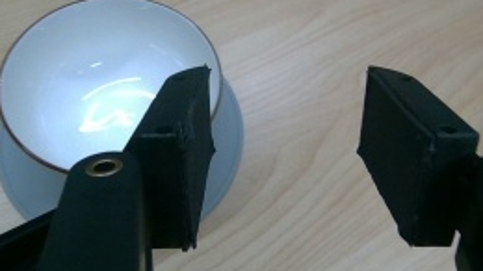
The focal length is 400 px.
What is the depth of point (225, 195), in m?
0.269
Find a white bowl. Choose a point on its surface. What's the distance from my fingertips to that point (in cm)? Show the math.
Where the fingertips would meet: pixel (281, 97), depth ≈ 10.8 cm
White bowl: pixel (91, 60), depth ≈ 22.5 cm
Ahead = object depth - fingertip depth = 22.5 - 10.8 = 11.7 cm
Right of the fingertips ≈ -10.1 cm
Down from the fingertips ≈ -2.6 cm
Straight-line distance = √(ahead² + right² + down²) = √(11.7² + (-10.1)² + (-2.6)²) = 15.7 cm
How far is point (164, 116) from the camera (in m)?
0.086
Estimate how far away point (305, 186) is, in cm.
28.1
